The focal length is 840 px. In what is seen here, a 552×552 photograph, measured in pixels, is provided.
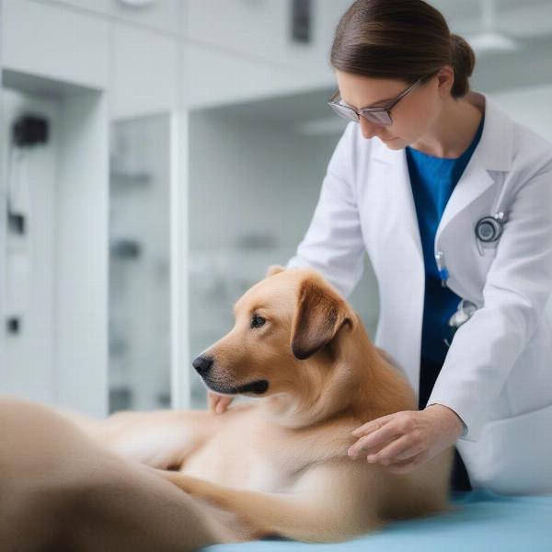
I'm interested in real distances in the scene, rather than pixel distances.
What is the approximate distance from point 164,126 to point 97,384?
1.11 m

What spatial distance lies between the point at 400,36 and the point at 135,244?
2432 millimetres

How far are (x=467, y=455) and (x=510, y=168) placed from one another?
1.69ft

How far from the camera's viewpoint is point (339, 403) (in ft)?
4.17

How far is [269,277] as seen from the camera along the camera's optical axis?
143 cm

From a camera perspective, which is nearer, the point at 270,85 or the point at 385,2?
the point at 385,2

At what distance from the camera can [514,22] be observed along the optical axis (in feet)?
9.88

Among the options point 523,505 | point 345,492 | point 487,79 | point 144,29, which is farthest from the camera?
point 144,29

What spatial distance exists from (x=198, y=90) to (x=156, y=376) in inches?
50.6

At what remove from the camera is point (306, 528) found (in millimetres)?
1104

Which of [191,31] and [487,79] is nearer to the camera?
[487,79]

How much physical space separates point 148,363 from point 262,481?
235cm

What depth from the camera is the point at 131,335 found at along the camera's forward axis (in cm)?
354

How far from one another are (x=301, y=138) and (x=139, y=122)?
691mm

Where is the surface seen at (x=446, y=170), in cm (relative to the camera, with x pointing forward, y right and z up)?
(150, 30, 19)

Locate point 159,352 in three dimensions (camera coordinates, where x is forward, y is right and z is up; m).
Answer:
(3.57, -0.49, -0.33)

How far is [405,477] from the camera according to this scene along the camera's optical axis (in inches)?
48.8

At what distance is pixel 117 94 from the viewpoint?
11.5ft

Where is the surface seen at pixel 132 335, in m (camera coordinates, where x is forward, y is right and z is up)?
(3.54, -0.60, -0.25)

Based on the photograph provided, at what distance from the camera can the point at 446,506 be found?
51.9 inches

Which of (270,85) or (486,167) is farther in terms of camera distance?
(270,85)

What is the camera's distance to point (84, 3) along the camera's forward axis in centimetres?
333

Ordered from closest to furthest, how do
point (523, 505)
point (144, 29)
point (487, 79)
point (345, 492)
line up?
1. point (345, 492)
2. point (523, 505)
3. point (487, 79)
4. point (144, 29)
